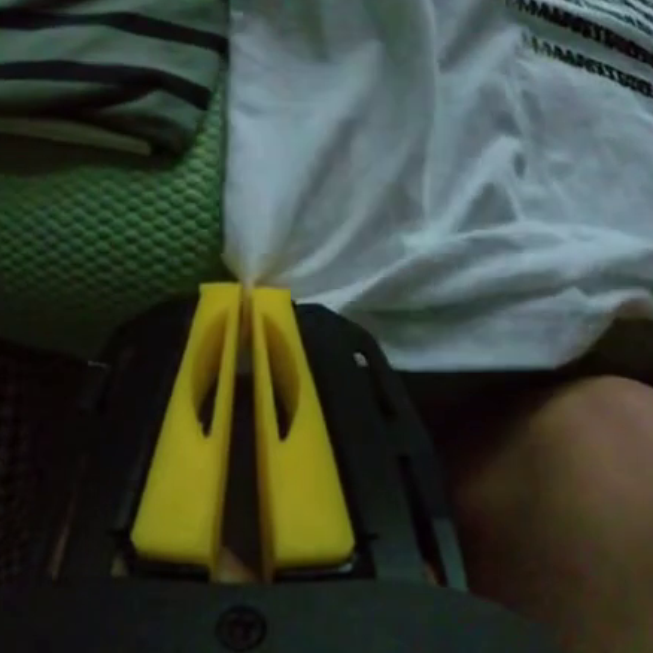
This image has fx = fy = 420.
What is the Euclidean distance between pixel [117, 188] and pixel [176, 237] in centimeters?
4.1
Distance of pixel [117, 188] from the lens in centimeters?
18.8
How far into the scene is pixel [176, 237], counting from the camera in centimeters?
19.8
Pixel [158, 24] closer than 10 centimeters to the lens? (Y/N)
N
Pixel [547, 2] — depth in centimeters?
23.2
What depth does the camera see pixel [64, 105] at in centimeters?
16.3
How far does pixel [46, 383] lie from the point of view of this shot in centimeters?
46.9
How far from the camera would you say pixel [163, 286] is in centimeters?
20.2
